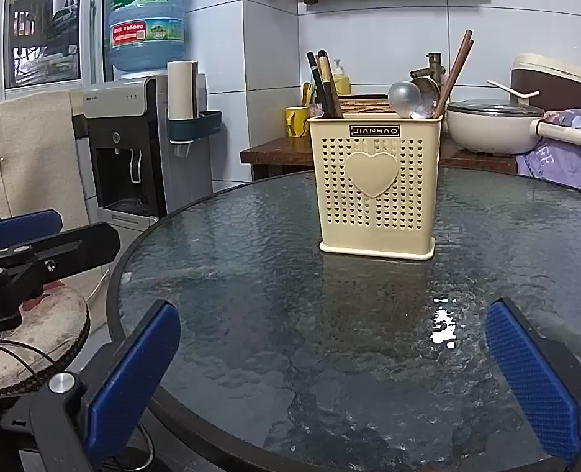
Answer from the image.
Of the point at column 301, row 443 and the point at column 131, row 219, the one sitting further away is the point at column 131, row 219.
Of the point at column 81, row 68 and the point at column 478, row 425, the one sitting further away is the point at column 81, row 68.
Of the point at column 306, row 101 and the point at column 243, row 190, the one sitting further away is the point at column 306, row 101.
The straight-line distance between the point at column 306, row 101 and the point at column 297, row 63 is 18 cm.
